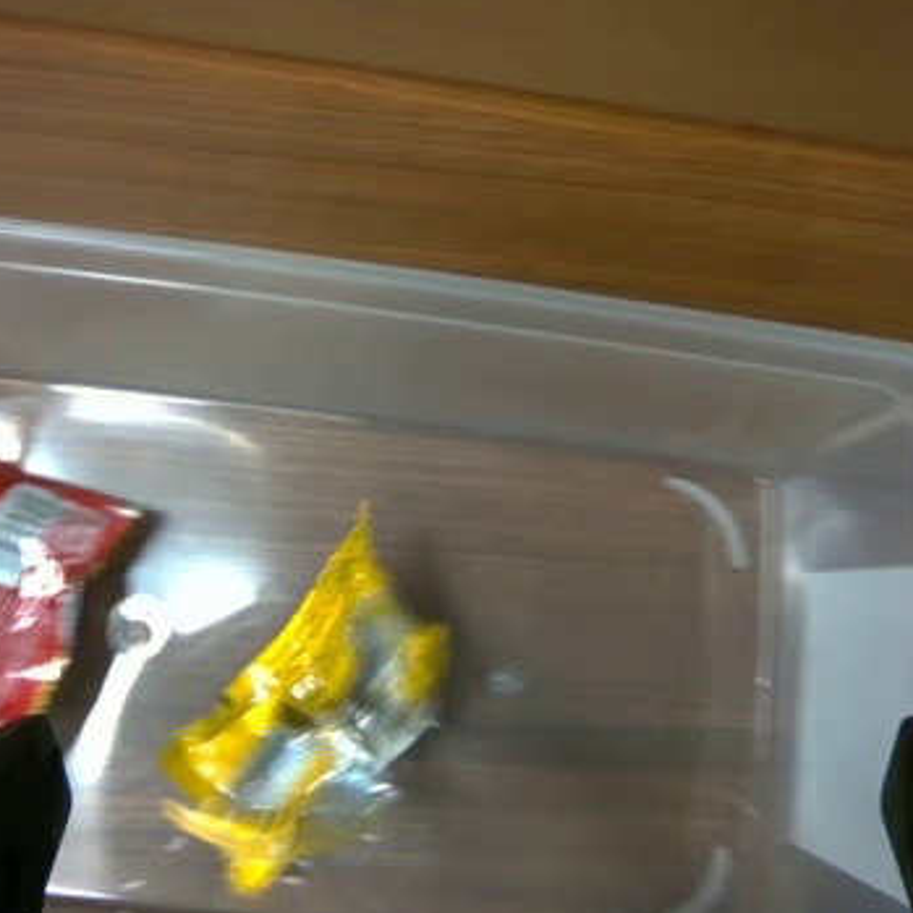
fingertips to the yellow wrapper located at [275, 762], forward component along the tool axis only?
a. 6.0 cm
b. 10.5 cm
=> b
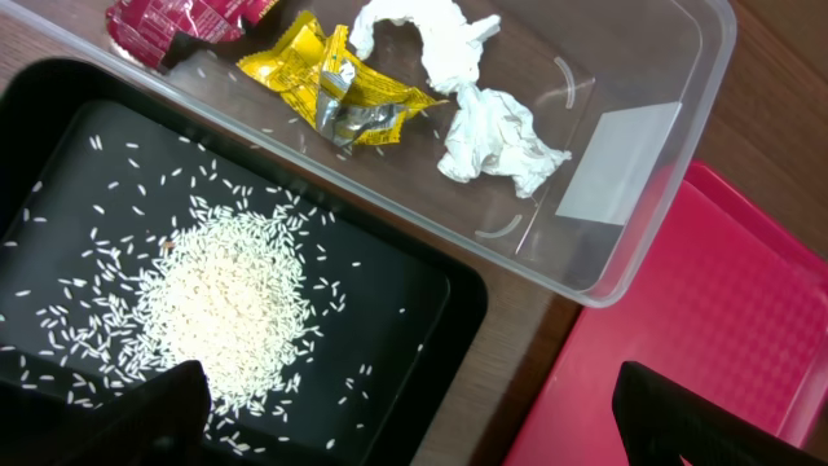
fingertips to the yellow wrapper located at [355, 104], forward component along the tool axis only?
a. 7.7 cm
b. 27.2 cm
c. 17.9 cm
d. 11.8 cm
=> c
